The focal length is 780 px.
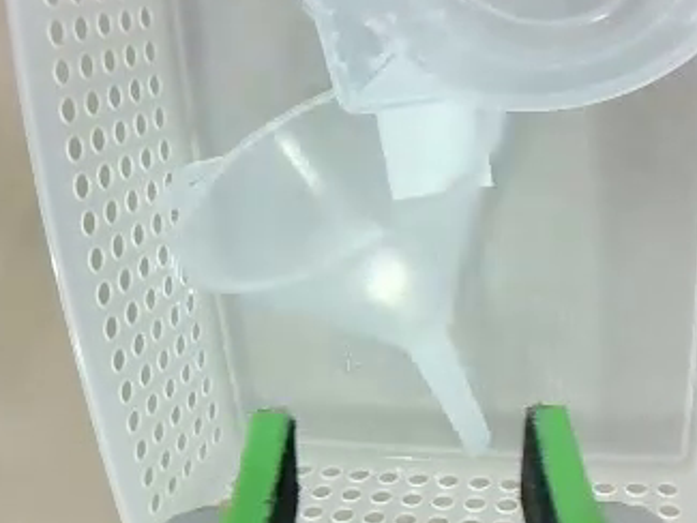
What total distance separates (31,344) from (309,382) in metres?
0.142

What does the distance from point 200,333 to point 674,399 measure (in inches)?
7.31

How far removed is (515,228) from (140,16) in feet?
0.501

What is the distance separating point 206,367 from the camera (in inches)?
12.09

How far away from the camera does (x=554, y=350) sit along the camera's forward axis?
28.0 centimetres

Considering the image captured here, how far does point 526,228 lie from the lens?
0.267 m

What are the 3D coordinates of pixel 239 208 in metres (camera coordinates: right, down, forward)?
(-0.042, -0.020, 0.292)

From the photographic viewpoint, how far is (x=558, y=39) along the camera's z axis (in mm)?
240

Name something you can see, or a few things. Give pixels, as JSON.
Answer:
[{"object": "clear funnel", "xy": [314, 241]}]

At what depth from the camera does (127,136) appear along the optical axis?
0.834 ft

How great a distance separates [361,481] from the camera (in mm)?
305

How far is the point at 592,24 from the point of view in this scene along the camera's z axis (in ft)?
0.777

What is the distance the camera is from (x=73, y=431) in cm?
36.3

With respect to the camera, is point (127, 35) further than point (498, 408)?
No

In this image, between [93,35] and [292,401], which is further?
[292,401]

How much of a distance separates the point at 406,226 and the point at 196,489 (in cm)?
13.4

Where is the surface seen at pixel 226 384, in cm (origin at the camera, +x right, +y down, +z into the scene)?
(-5.1, 5.2, 32.0)

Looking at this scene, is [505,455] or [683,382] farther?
[505,455]
